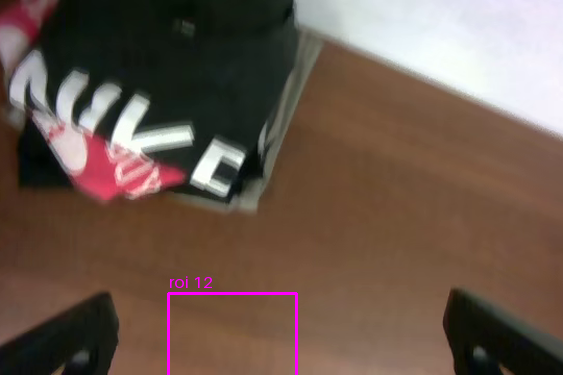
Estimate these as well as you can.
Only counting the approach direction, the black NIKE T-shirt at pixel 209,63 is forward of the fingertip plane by 0.247 m.
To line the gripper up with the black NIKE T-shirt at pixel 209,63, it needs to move 0.065 m to the left.
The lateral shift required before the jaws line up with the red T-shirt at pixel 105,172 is 0.169 m to the left.
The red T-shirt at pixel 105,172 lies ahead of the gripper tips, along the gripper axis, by 0.224 m.
